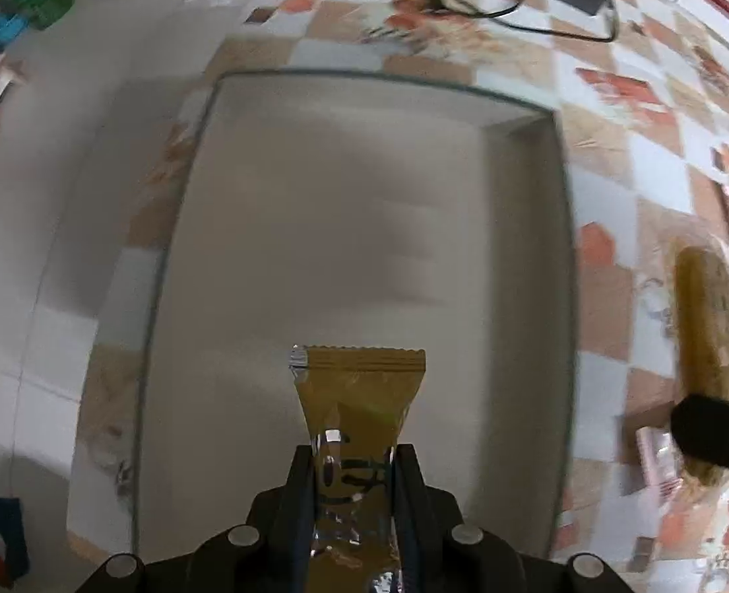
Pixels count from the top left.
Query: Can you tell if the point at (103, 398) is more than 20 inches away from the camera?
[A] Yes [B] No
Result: B
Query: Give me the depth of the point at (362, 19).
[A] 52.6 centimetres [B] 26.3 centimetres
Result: B
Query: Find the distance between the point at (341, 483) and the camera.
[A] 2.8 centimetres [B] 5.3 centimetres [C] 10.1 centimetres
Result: C
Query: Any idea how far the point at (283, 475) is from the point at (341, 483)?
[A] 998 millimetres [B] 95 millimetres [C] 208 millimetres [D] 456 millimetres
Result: B
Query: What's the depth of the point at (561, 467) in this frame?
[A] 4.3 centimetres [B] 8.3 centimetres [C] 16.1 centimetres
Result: C
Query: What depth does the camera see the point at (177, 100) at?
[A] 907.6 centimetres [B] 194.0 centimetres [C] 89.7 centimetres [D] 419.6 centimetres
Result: C
